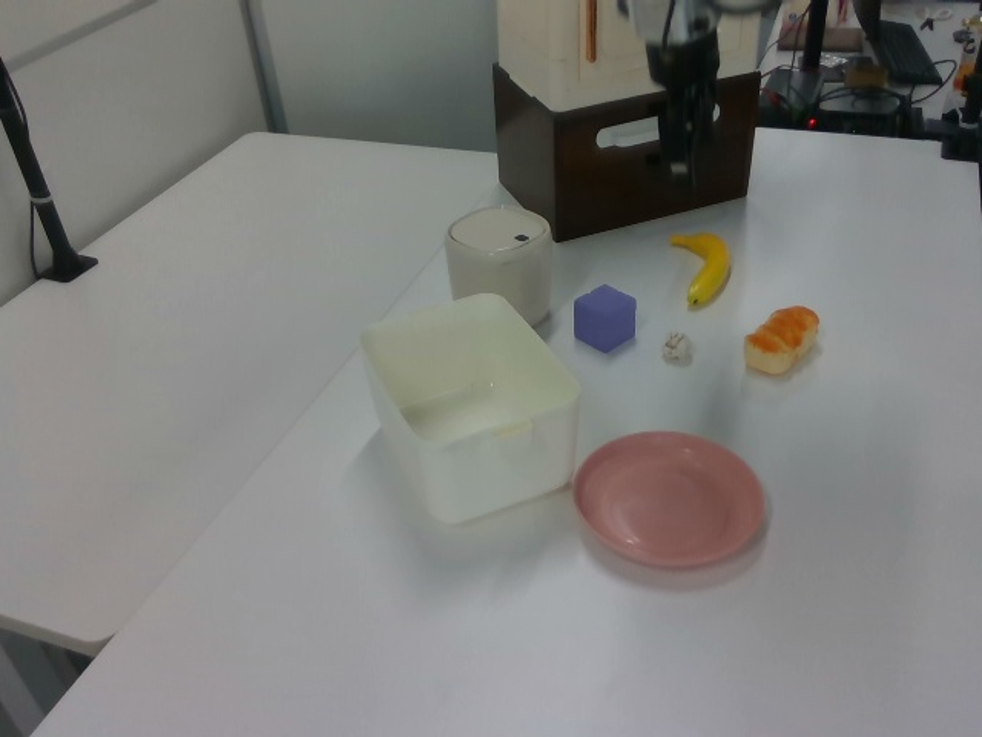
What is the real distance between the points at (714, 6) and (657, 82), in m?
0.162
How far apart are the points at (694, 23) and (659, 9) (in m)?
0.039
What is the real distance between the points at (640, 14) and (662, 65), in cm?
5.8
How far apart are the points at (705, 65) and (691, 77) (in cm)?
1.8
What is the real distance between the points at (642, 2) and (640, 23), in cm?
2.6
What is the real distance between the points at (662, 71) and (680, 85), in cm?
2.4
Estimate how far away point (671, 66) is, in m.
0.977
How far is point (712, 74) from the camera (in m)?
0.990
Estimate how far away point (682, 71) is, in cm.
97.7
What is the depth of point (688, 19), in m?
0.933
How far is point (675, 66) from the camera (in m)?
0.976
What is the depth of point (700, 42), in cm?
96.4
